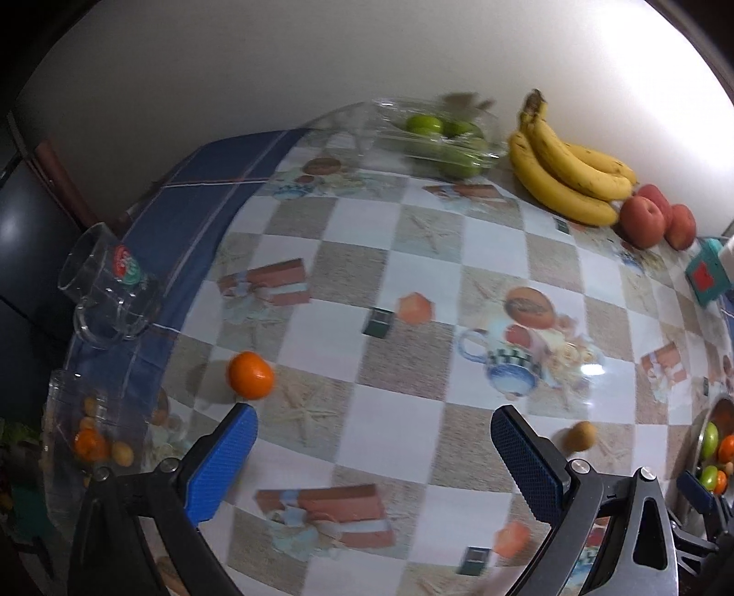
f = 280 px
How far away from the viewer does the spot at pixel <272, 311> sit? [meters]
Approximately 0.235m.
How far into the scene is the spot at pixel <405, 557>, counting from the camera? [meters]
I'd say 0.146m.
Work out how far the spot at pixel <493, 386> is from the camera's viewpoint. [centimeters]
I'd estimate 19.6cm.
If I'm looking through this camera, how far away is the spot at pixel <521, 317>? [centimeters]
That's 21.8cm.
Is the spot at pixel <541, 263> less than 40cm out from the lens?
yes
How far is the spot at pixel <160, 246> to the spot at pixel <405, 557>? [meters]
My estimate is 0.436m.
